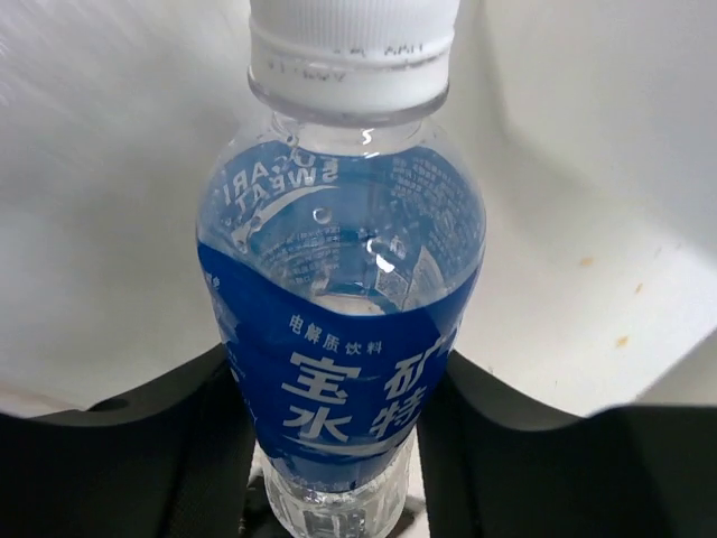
Question: The spot at pixel column 159, row 464 — depth?
Answer: 0.068 m

Question: Is the spot at pixel column 486, row 90 more distant from the camera than 0.5 m?
Answer: No

Question: How much farther off is the spot at pixel column 691, row 29 than the spot at pixel column 215, row 454?
Answer: 0.147 m

Question: Quick one: the spot at pixel column 137, row 76 or the spot at pixel column 548, row 61, which is farther out from the camera?
Answer: The spot at pixel column 548, row 61

Question: Looking at this photo, what's the depth of the spot at pixel column 671, row 19?
Answer: 0.233 m

